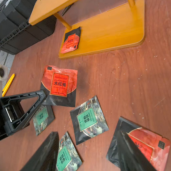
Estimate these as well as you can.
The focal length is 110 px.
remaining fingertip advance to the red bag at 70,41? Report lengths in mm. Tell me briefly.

About 354mm, forward only.

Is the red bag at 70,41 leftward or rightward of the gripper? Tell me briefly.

I'd say left.

